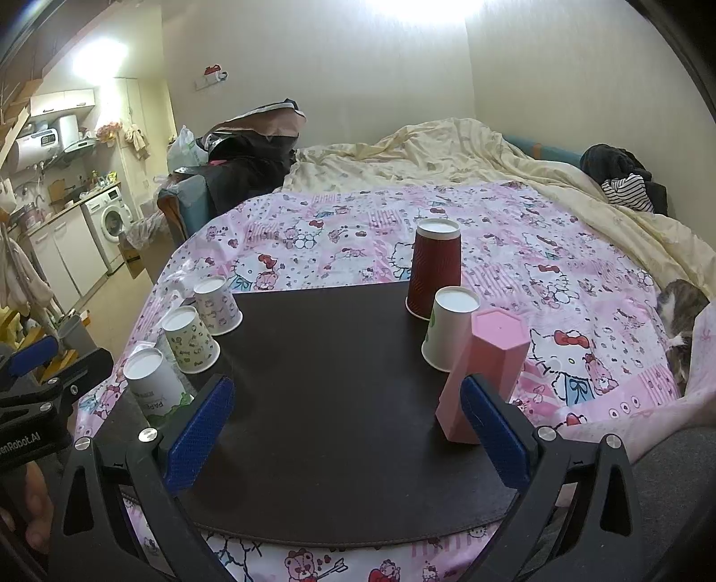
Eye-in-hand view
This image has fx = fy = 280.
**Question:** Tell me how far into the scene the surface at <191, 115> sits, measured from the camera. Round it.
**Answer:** Looks like 135 centimeters.

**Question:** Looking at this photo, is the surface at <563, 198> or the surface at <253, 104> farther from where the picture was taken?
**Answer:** The more distant is the surface at <253, 104>.

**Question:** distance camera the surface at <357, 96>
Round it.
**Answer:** Its depth is about 140 centimeters.

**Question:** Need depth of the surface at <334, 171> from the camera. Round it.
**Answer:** Somewhere near 130 centimeters.

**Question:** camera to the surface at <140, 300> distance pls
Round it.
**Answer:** Depth: 150 centimeters.

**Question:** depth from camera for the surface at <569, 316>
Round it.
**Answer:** Somewhere near 31 centimeters.

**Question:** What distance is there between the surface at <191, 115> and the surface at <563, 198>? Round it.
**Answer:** It's about 210 centimeters.

